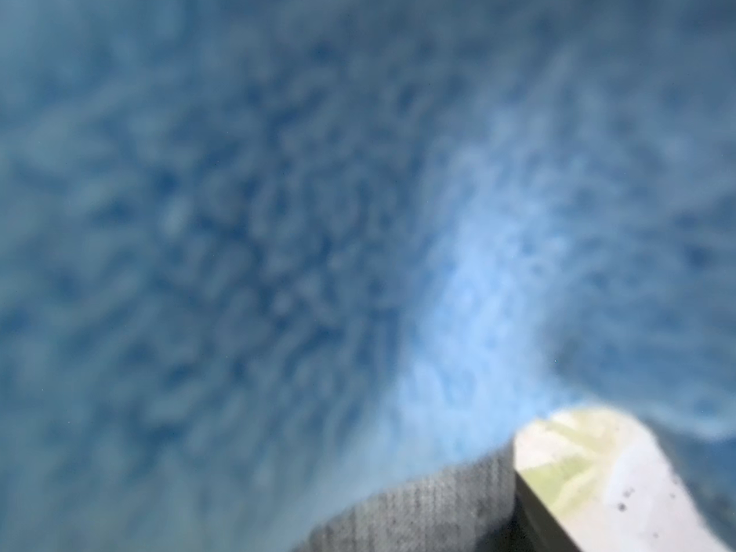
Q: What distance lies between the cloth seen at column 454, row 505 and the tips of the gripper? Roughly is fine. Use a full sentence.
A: The cloth seen at column 454, row 505 is located 4 cm from the end effector's fingertips.
